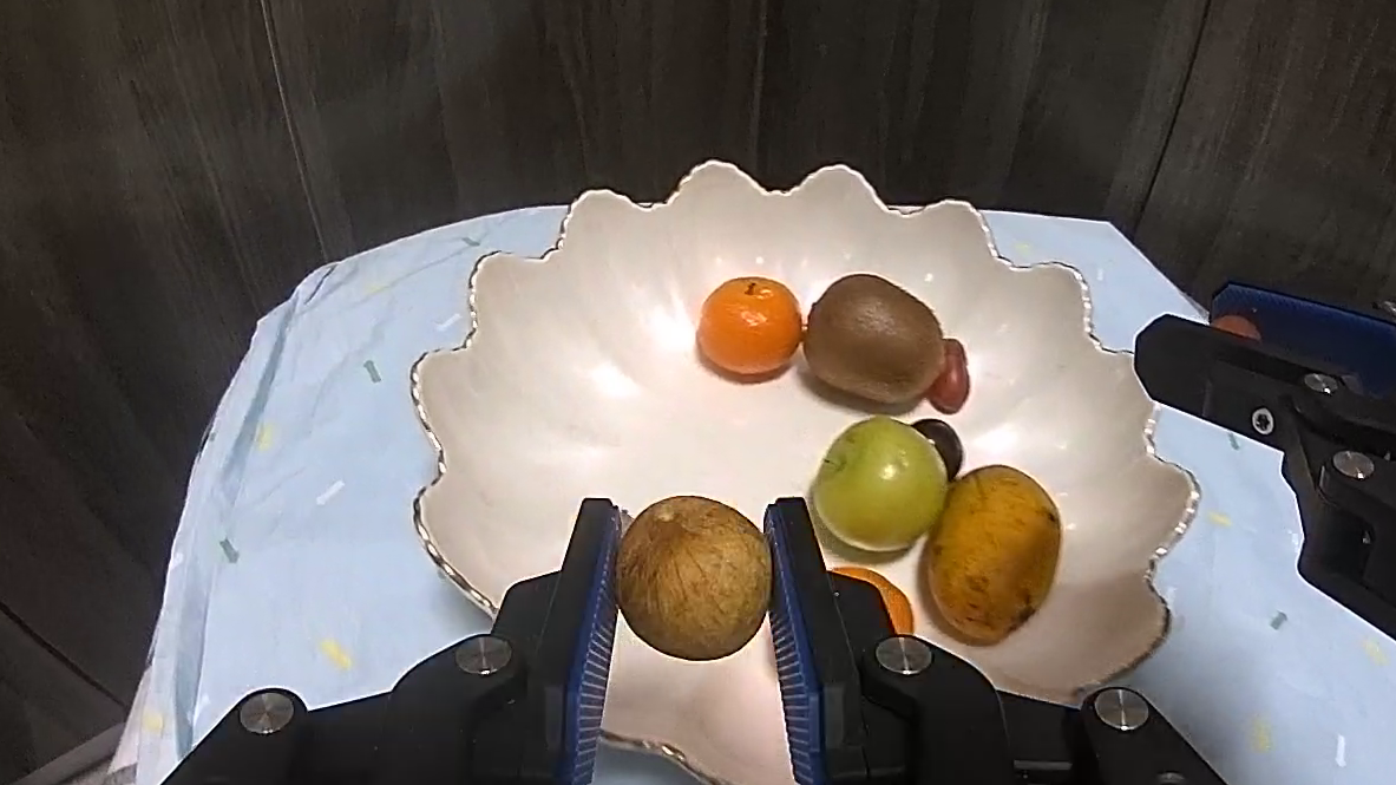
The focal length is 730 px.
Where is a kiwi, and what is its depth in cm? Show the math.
Pixel: (873, 339)
Endpoints: (854, 396), (897, 286)
Apparent span = sqrt((897 - 854)**2 + (396 - 286)**2) = 118 px
Real span ~ 5.0 cm
Depth = focal length * real span / apparent span = 730 * 5.0 / 118 = 30.9 cm
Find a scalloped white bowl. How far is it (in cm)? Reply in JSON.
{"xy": [571, 392], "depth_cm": 30.0}
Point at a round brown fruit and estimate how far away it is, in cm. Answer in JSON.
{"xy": [689, 563], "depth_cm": 10.0}
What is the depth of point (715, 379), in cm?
32.6
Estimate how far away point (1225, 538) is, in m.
0.260
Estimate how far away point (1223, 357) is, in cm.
11.2
